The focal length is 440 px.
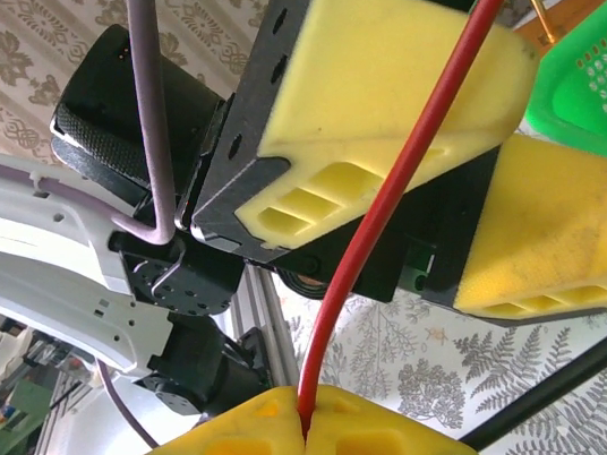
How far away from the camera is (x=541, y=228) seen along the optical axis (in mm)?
110

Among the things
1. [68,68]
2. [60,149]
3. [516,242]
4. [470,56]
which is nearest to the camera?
[470,56]

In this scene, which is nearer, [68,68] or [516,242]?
[516,242]

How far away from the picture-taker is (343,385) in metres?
0.433

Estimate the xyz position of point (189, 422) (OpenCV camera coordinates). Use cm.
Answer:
(-14.7, 25.3, 56.0)

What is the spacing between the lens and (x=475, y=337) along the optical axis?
37.0cm

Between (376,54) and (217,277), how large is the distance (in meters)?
0.186

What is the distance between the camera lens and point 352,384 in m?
0.426

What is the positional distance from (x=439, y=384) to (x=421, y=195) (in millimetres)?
270

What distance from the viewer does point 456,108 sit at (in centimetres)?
6.3

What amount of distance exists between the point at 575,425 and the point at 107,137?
32.4cm

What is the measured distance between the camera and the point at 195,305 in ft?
0.817

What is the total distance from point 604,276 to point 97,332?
1.224 ft

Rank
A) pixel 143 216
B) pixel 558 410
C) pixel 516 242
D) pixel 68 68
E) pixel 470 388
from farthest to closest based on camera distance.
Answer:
pixel 68 68 → pixel 470 388 → pixel 558 410 → pixel 143 216 → pixel 516 242

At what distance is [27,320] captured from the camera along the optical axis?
14.02 inches

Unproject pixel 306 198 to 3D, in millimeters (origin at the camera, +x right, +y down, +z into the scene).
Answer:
(1, -6, 86)

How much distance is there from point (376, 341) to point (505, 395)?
0.453ft

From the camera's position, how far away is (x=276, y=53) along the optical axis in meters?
0.081

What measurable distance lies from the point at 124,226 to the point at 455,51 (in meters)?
0.206

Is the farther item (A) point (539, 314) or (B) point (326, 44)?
(A) point (539, 314)

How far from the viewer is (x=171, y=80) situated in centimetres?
18.5

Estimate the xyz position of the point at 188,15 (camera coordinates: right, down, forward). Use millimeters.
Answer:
(-150, -277, 581)

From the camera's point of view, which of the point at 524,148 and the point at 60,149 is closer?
the point at 524,148
